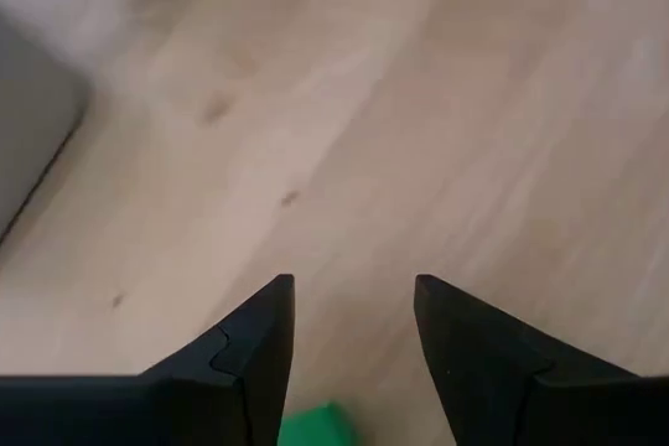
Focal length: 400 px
What's the distance between the gripper's fingertips and the green block at (x=315, y=428)? Use cm. Format: JSON
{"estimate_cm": 6.3}
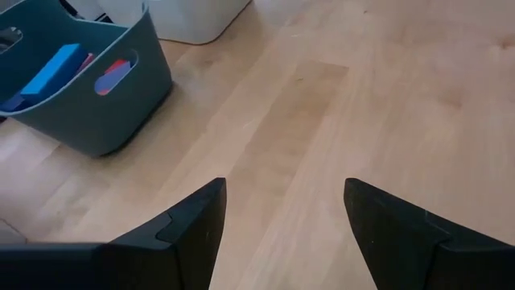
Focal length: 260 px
What's the distance between the gripper's fingertips and the blue block at (x=54, y=76)? Use cm. Format: JSON
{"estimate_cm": 27.3}
